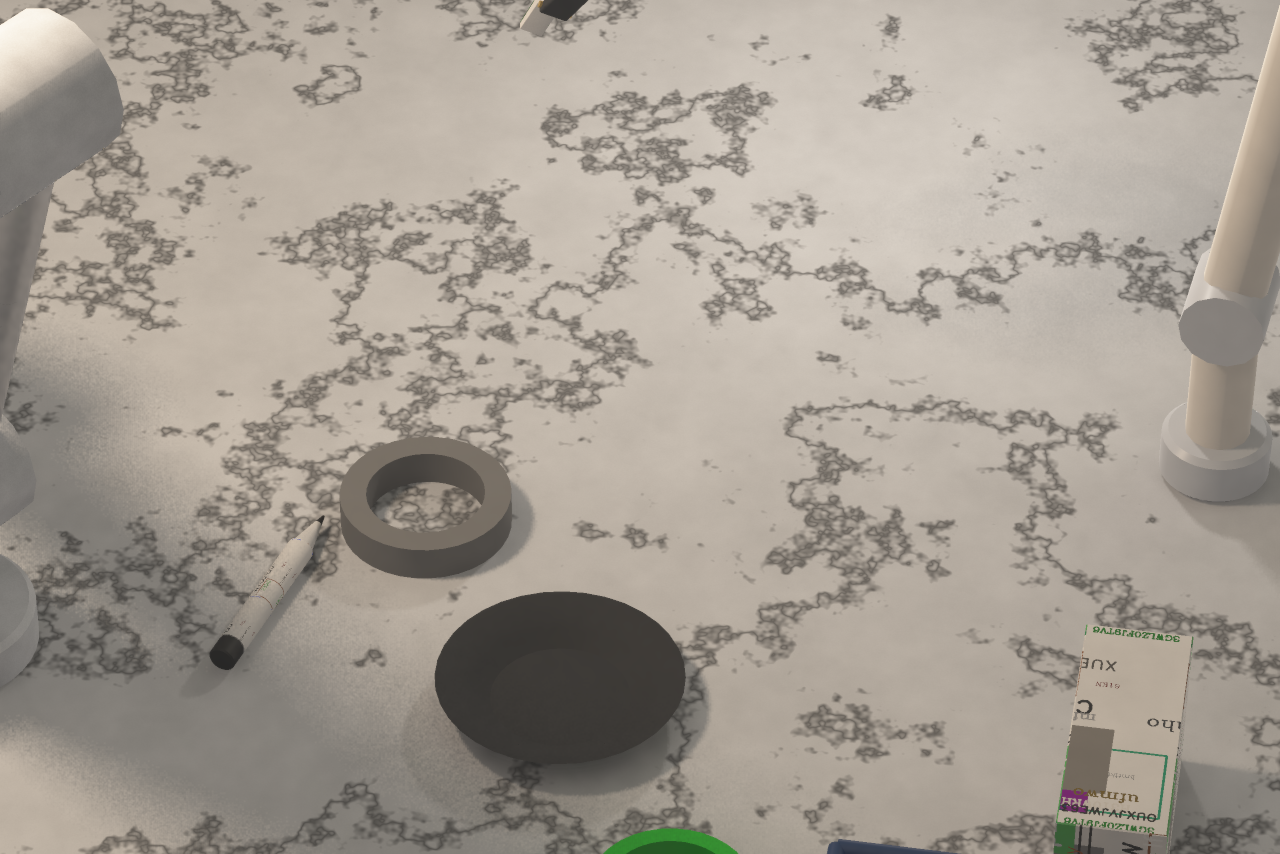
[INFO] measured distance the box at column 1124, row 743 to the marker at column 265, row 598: 1.9 ft.
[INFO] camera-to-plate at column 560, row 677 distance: 10.5 ft.
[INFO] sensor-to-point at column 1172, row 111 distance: 12.0 ft.
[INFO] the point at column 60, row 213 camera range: 11.7 ft.
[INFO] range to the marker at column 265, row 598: 10.7 ft.
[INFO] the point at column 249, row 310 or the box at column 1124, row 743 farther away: The point at column 249, row 310.
